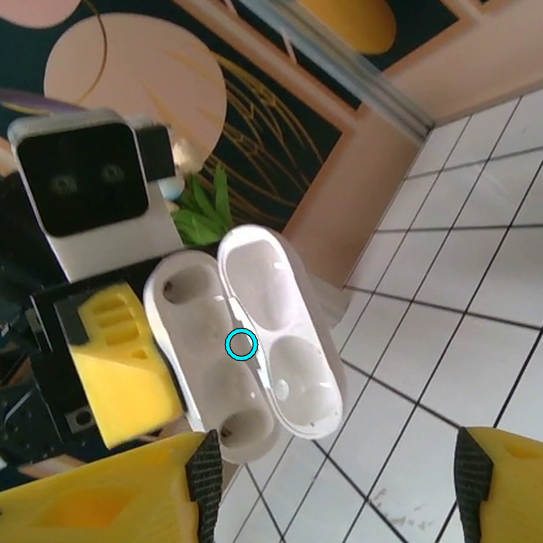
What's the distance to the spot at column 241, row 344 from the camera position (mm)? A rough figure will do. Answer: ~144 mm
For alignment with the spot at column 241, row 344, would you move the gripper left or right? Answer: Left
